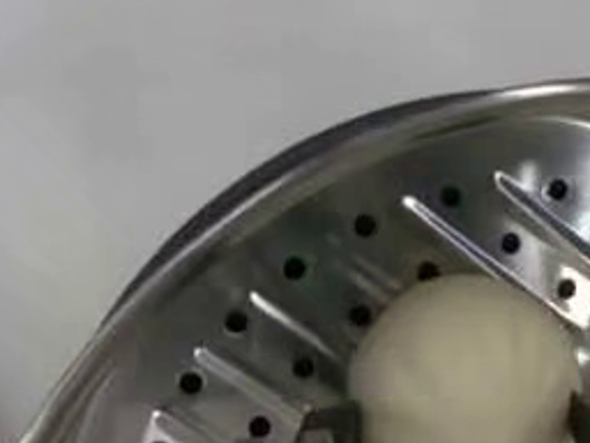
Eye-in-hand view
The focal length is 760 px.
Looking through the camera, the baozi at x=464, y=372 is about 8.8 in away.
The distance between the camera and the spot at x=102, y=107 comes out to 14.7 in.
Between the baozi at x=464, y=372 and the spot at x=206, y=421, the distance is 3.1 in.
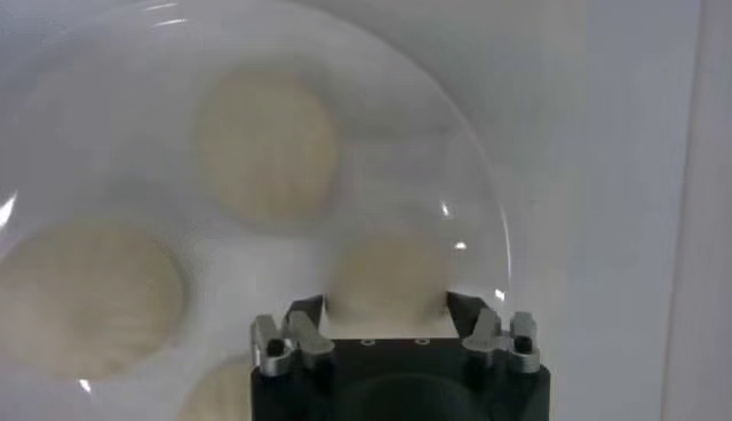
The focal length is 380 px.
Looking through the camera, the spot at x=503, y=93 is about 10.3 in away.
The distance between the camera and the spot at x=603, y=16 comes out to 10.9 in.
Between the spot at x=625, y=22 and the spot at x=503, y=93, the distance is 4.7 in.
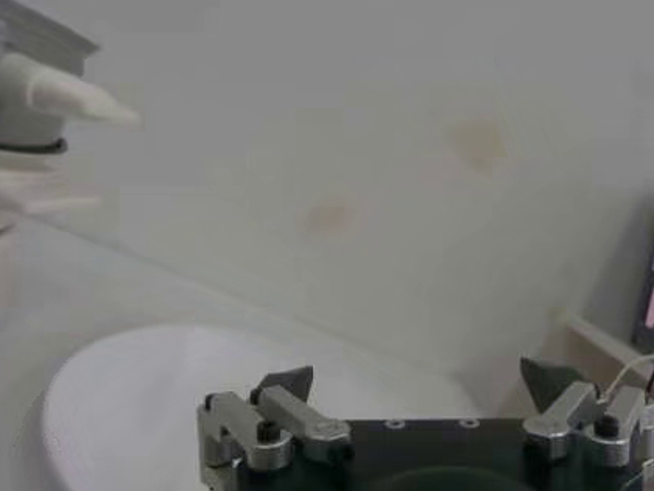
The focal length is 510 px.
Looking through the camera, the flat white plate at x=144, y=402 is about 14.8 in away.
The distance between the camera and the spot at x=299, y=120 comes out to 27.2 in.
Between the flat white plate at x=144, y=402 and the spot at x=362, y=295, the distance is 15.4 in.
